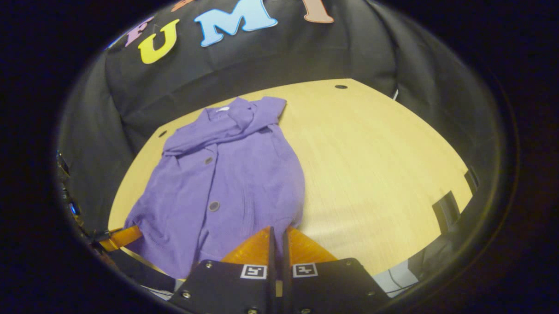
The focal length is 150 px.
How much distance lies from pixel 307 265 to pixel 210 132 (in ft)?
1.15

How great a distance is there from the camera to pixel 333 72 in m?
0.57

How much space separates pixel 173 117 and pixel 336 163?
0.87 metres

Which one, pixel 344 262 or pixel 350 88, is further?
pixel 350 88

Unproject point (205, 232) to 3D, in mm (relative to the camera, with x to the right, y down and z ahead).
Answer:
(-114, 130, 178)

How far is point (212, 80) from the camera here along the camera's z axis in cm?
55.1

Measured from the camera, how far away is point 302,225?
0.18 metres

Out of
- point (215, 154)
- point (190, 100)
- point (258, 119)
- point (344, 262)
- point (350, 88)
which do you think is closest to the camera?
point (344, 262)

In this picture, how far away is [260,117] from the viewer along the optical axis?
1.145ft

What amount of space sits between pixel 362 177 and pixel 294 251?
0.575 ft

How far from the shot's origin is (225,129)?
0.33m

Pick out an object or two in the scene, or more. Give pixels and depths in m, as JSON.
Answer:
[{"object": "purple cardigan", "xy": [221, 185], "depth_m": 0.241}]

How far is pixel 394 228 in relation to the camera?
136 millimetres

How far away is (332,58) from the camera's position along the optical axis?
508 mm

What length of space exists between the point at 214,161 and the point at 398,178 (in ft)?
1.15

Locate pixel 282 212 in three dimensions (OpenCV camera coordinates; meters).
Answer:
(0.004, 0.081, 0.178)

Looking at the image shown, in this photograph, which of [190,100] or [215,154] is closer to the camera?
[215,154]

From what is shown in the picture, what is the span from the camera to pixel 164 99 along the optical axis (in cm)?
56.7
